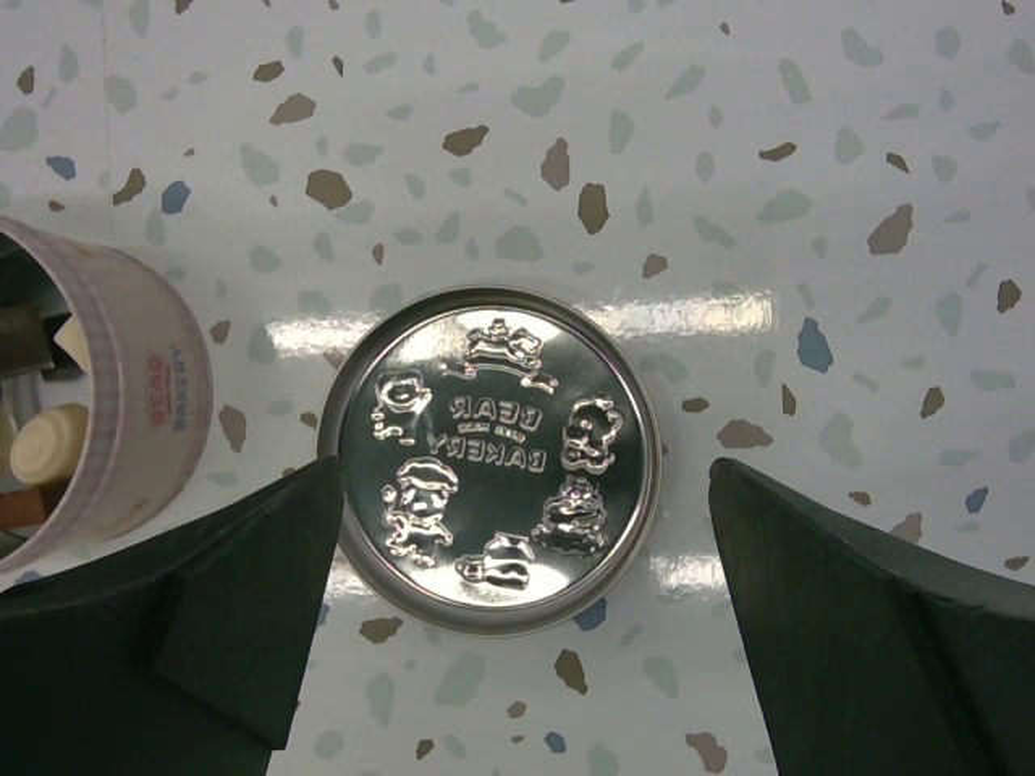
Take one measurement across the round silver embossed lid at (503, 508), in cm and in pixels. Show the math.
True span: about 14.0 cm
Edge pixels: (453, 292), (531, 629)
Span in pixels = sqrt((531 - 453)^2 + (629 - 292)^2) = 346 px
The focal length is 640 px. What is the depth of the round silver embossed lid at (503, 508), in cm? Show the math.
Depth = focal length * true span / span in pixels = 640 * 14.0 / 346 = 25.9 cm
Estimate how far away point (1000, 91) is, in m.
0.24
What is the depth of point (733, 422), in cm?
25.2
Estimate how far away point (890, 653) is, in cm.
7.6
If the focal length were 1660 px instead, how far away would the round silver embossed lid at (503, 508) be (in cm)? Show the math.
Depth = focal length * true span / span in pixels = 1660 * 14.0 / 346 = 67.2 cm
